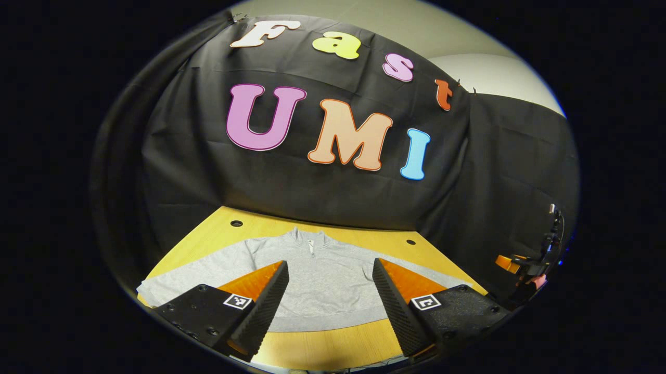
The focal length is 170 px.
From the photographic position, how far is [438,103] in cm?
65.3

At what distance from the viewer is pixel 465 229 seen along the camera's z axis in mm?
739

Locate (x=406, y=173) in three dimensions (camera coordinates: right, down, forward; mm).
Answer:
(350, -92, 739)

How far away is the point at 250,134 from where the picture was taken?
539mm

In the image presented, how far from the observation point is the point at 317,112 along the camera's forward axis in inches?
22.31

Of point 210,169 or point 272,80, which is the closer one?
point 272,80

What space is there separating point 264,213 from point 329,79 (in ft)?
2.316

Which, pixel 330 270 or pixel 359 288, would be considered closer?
pixel 359 288

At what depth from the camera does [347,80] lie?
541 millimetres

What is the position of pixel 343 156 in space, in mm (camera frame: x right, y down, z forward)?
(43, -157, 649)

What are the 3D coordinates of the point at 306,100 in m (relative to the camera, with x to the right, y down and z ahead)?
(-0.099, -0.387, 0.539)

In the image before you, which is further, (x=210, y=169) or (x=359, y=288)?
(x=210, y=169)

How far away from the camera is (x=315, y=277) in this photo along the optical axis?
40.2 centimetres

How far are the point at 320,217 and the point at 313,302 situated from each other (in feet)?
1.468

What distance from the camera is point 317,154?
0.623 m

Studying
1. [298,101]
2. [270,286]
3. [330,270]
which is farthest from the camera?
[298,101]

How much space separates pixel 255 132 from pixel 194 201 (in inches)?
17.87

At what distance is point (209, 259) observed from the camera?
13.16 inches

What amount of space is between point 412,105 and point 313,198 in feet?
2.259

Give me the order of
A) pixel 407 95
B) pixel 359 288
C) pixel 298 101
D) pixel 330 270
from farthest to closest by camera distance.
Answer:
pixel 407 95 > pixel 298 101 > pixel 330 270 > pixel 359 288

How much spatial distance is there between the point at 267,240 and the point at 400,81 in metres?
0.961

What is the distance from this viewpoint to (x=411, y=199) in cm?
79.1

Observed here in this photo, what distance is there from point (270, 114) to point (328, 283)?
663 millimetres
